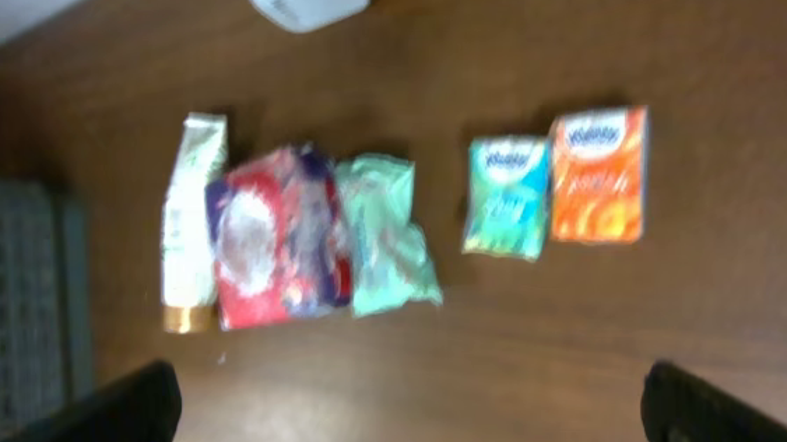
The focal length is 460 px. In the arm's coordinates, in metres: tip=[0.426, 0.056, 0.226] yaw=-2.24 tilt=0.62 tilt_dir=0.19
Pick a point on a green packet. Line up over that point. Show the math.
Green packet: pixel (394, 273)
Spot straight below the gripper: (574, 262)
Offset right in the picture ≈ -0.121 m
Offset up in the picture ≈ -0.013 m
Picture right, in the arm's axes = (cos(yaw), sin(yaw)) = (cos(-2.24), sin(-2.24)) = (-0.620, -0.784)
Picture up, in the arm's axes = (-sin(yaw), cos(yaw)) = (0.784, -0.620)
Move = offset right * picture right + offset up * picture up = -0.121 * (-0.620, -0.784) + (-0.013) * (0.784, -0.620) = (0.065, 0.103) m
New position = tip + move = (0.426, 0.056) + (0.065, 0.103) = (0.491, 0.159) m
Distance to move = sqrt(0.065^2 + 0.103^2) = 0.122 m
Lined up to begin with (within 0.02 m)? 0.122 >= 0.02, so no
